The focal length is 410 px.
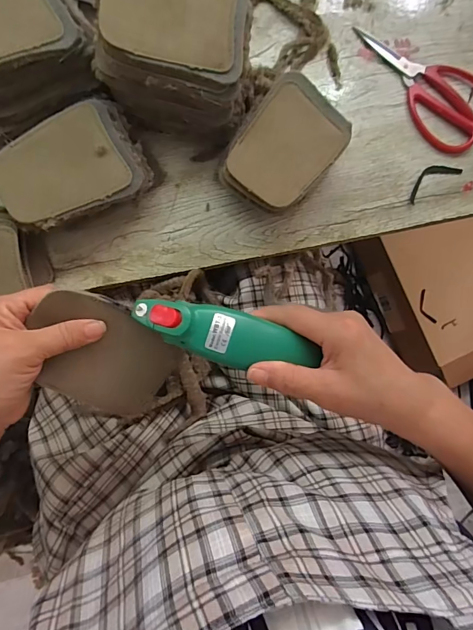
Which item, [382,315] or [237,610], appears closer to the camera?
[237,610]

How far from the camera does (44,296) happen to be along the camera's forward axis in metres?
0.294

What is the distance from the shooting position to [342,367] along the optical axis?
0.932 feet

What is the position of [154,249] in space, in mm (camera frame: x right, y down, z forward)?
(-88, -70, 444)

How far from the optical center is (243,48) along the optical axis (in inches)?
14.69

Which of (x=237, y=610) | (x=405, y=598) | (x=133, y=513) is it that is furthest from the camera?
(x=133, y=513)

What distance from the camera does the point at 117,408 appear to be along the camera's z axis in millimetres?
351

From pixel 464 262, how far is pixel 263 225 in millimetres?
671

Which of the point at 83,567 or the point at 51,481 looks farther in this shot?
the point at 51,481

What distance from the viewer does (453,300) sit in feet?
3.083

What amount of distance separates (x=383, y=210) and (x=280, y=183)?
14.1 cm

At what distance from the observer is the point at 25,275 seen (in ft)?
1.290

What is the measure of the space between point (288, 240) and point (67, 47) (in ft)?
0.915

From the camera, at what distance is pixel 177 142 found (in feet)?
1.499

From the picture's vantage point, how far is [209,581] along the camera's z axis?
0.673ft

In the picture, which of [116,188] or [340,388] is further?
[116,188]

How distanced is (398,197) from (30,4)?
41.3 cm

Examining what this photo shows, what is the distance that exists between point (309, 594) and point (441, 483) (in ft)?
0.543

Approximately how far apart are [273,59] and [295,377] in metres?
0.398

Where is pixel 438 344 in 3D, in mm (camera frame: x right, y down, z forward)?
(451, 67, 932)

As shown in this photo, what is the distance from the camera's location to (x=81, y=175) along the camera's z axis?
0.390m

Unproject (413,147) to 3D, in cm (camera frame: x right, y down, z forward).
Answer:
(20.9, -19.7, 48.9)

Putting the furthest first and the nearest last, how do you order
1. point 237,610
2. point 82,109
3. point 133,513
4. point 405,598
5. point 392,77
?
1. point 392,77
2. point 82,109
3. point 133,513
4. point 405,598
5. point 237,610
